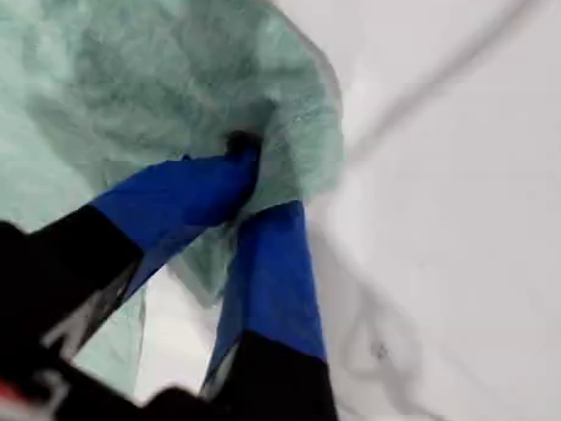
the surface at <468, 275> distance to camera: 182 mm
which farther the surface at <517, 344> or the surface at <560, 182>: the surface at <517, 344>
the surface at <423, 278> distance to camera: 187 mm
